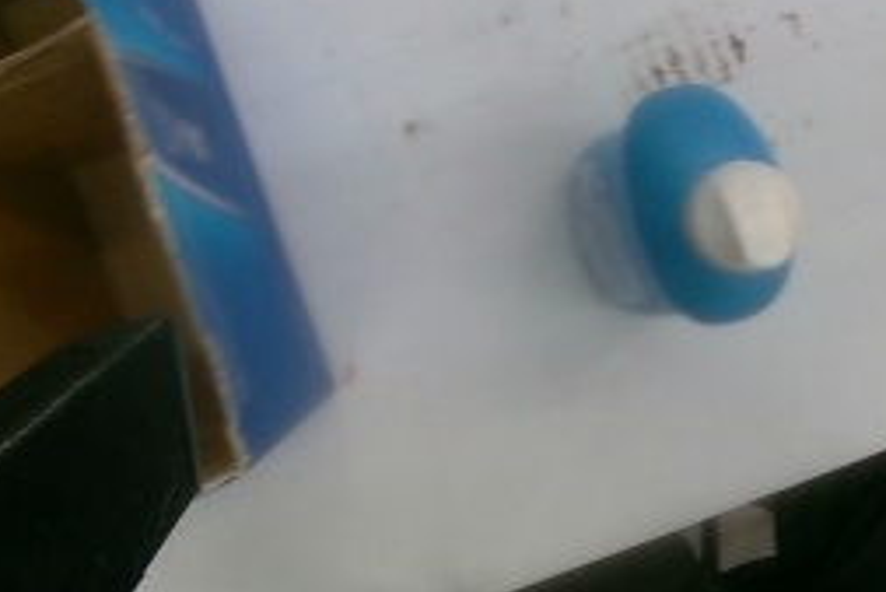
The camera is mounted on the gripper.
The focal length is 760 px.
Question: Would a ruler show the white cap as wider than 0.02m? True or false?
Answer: True

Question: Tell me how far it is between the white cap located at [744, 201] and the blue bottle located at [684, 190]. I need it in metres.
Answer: 0.023m

